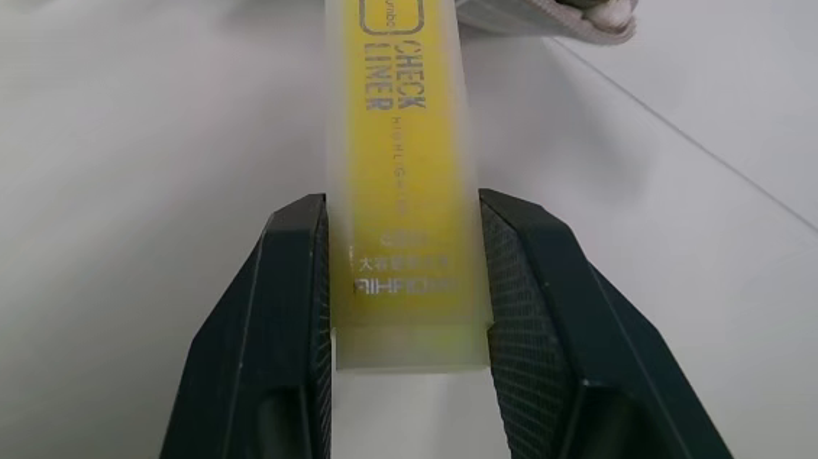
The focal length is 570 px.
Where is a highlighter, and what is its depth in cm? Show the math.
Pixel: (401, 106)
Edge pixels: (335, 107), (465, 98)
Span in pixels = sqrt((465 - 335)**2 + (107 - 98)**2) = 130 px
Actual span ~ 2.2 cm
Depth = focal length * actual span / span in pixels = 570 * 2.2 / 130 = 9.6 cm
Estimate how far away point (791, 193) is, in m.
0.250
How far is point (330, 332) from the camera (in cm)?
8.1
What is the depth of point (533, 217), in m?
0.080
